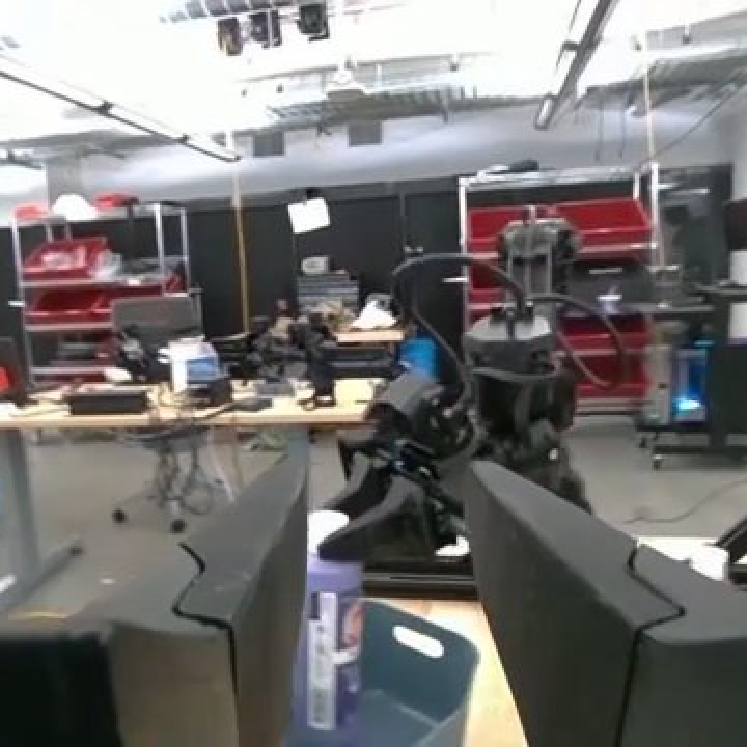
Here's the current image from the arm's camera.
The gap from the gripper tips to the blue bottle @ (326, 677) is around 39.9 cm.
